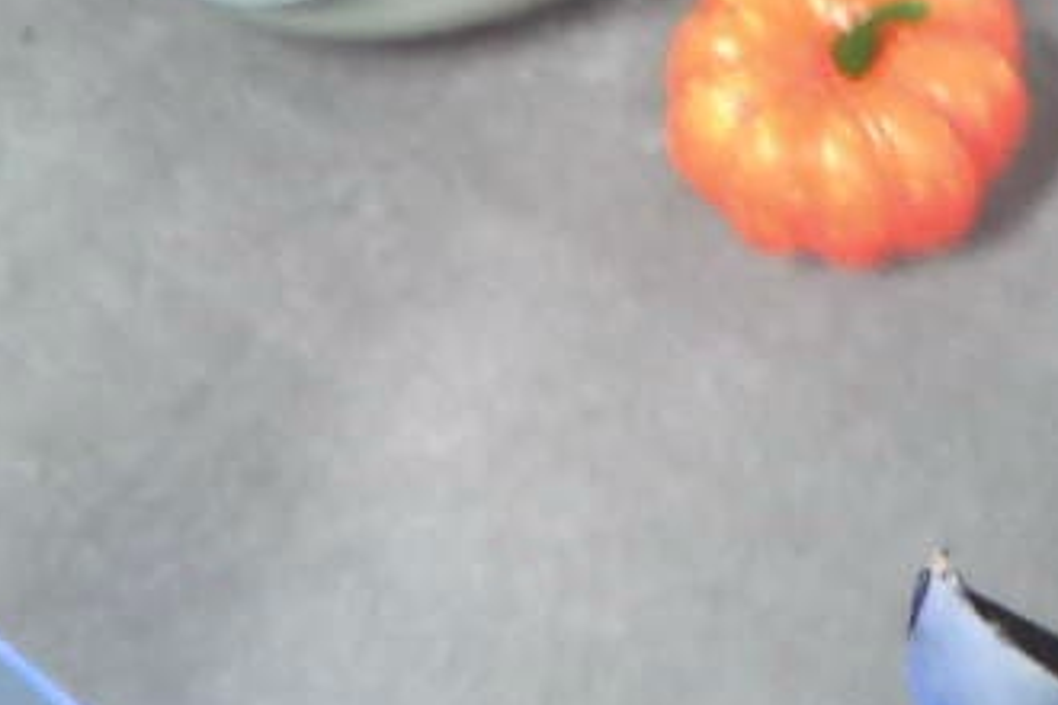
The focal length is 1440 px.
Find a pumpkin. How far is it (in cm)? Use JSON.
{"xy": [851, 94], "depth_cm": 32.8}
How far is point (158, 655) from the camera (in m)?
0.382
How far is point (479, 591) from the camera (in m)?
0.363
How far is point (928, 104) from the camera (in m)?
0.322
